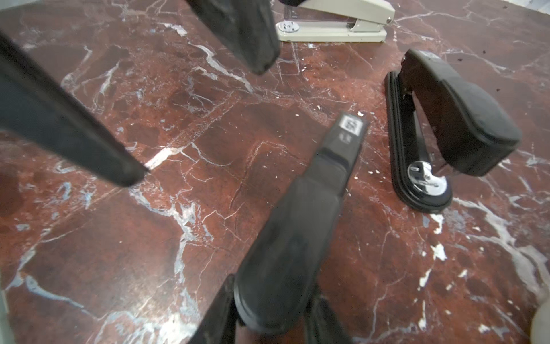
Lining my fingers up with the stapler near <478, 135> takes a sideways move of one hundred seventeen millimetres right.
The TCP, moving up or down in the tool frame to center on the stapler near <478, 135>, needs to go fifty-seven millimetres up.
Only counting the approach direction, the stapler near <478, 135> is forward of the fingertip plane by forty-one millimetres.
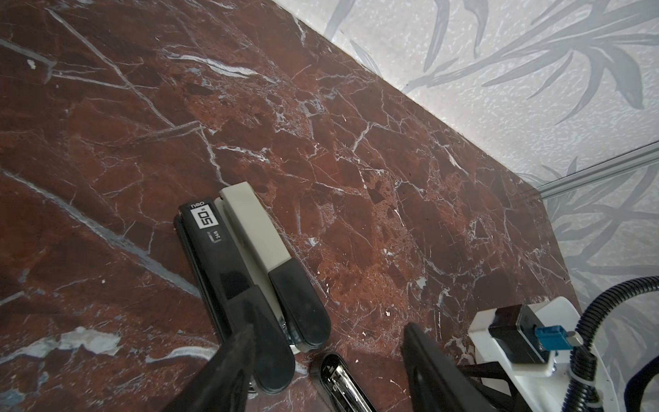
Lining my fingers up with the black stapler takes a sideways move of fifty-two millimetres left.
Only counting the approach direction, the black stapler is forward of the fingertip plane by sixty-five millimetres.
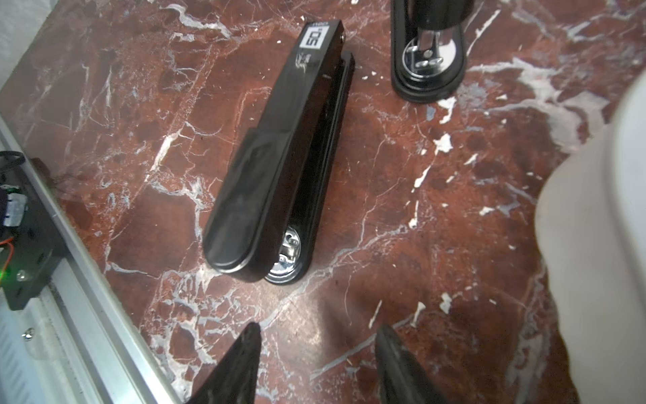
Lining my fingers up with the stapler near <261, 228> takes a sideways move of twenty-one millimetres left.
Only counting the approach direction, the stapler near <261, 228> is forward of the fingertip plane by eighteen millimetres.
